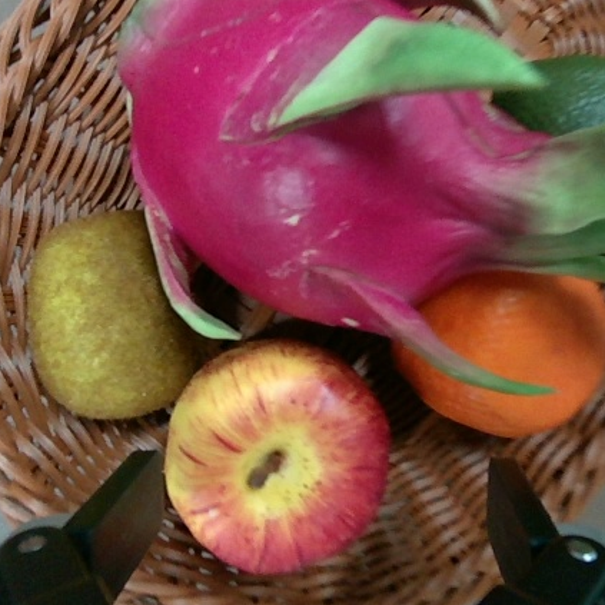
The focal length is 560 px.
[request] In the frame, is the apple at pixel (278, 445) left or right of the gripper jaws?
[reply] left
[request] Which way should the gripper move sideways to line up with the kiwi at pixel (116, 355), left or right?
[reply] left
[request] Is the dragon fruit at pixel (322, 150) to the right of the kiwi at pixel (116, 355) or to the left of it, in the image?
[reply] right
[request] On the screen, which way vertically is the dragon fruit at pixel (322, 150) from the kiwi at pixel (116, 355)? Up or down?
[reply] up
